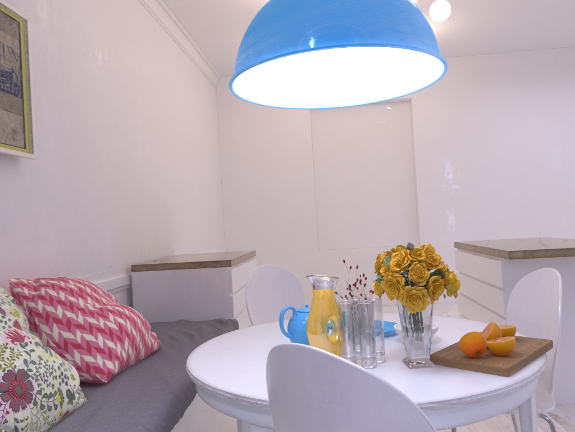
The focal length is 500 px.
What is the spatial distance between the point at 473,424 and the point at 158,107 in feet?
10.4

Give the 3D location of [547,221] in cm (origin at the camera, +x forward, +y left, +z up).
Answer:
(586, -306, -7)

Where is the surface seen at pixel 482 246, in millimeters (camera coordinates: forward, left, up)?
(3084, -1205, -186)

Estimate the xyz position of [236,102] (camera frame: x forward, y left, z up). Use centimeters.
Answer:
(621, 63, 141)

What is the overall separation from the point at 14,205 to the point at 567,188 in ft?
19.1

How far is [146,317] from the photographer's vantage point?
10.5ft

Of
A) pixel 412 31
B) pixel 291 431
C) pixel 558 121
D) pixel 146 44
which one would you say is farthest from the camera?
pixel 558 121

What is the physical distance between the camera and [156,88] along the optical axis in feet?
13.2

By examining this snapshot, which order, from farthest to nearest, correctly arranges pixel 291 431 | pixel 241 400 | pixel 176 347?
pixel 176 347
pixel 241 400
pixel 291 431

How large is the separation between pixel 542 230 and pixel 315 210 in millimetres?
2679

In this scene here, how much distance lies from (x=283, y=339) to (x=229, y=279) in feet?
4.51

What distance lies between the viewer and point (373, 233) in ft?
20.3

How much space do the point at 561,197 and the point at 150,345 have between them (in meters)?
5.32

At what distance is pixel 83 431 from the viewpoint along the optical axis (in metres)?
1.43

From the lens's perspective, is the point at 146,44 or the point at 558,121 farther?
the point at 558,121

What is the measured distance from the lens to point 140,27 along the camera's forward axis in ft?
12.3

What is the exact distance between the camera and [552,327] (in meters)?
1.69

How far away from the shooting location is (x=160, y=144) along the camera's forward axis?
13.2 ft

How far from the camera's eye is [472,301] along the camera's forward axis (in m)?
3.34

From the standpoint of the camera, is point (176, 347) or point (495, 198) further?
point (495, 198)

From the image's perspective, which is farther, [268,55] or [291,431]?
[268,55]

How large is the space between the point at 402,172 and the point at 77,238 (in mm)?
4383

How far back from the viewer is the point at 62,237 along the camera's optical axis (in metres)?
2.49
